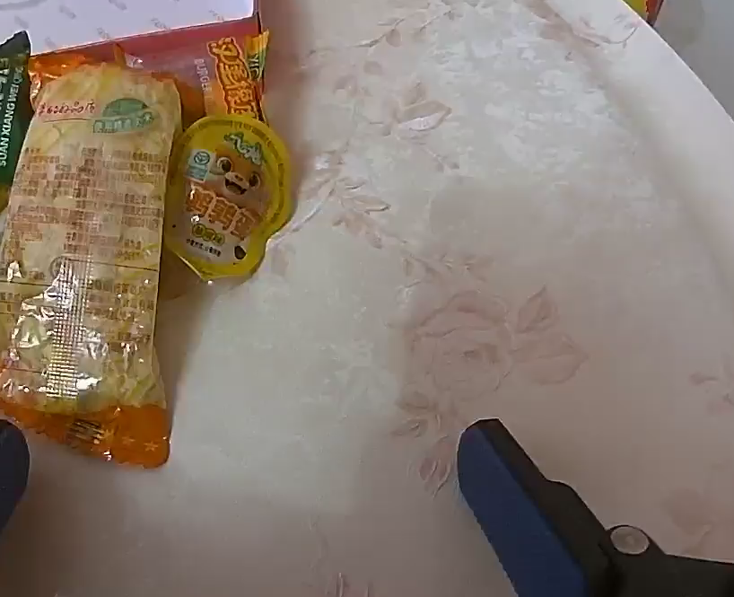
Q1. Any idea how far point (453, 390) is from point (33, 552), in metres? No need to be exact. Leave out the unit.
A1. 0.11

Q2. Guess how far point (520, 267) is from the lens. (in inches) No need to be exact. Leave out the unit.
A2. 6

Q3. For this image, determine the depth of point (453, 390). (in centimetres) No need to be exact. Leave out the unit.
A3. 13

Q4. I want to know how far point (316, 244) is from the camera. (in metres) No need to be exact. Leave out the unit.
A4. 0.15

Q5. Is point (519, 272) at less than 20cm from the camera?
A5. yes

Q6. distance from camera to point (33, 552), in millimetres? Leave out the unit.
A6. 99

